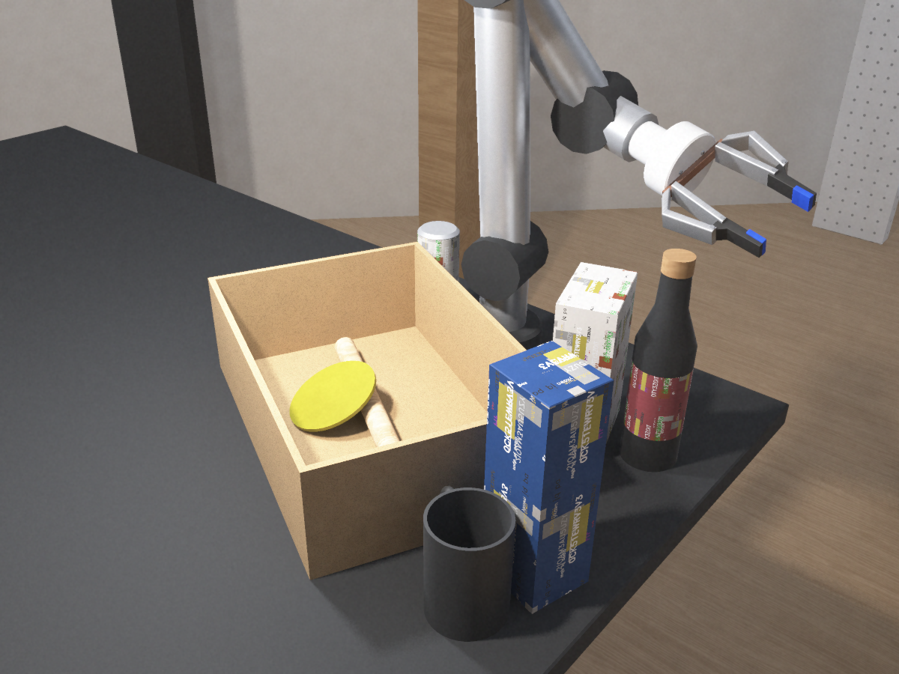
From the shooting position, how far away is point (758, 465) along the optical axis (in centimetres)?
222.0

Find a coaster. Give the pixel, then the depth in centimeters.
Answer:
(333,396), 96.3 centimeters

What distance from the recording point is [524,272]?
101.8 cm

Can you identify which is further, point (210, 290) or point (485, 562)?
point (210, 290)

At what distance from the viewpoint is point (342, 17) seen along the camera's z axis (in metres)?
3.17

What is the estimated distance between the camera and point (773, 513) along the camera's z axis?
2.06 m

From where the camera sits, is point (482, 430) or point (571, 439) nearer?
point (571, 439)

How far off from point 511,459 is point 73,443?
1.663 ft

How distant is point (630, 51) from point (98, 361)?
278.7cm

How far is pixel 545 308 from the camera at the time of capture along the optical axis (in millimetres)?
2926

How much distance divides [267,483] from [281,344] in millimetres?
243

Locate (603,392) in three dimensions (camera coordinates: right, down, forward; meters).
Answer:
(0.116, 0.041, 0.660)

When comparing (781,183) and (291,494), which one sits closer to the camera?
(291,494)

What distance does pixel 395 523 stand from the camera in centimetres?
77.7

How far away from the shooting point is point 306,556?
0.76 metres

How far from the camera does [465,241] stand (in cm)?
231.5

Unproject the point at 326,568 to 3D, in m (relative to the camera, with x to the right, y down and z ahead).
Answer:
(-0.108, 0.203, 0.768)

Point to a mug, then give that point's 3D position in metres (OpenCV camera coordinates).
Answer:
(464,574), at (0.012, 0.183, 0.674)

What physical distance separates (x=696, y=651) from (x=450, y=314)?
1061 millimetres
